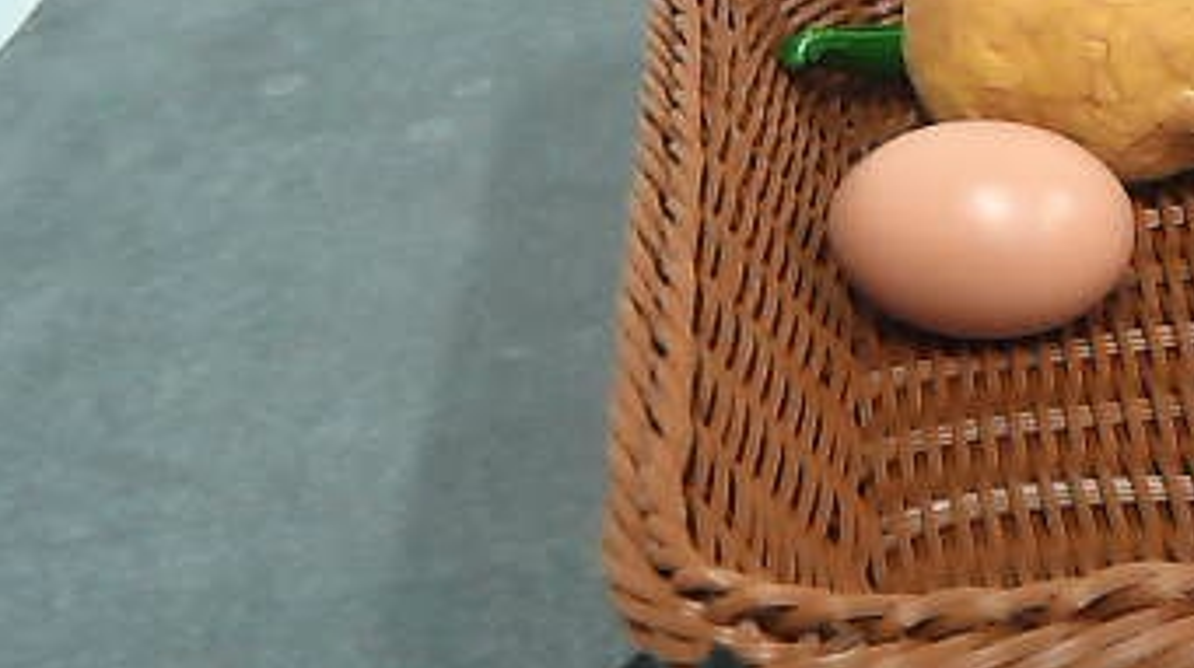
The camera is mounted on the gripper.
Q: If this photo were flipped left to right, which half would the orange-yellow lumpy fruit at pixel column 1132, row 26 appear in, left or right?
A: Left.
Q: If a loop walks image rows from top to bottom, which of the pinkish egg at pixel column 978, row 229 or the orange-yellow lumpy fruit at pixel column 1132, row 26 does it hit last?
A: The pinkish egg.
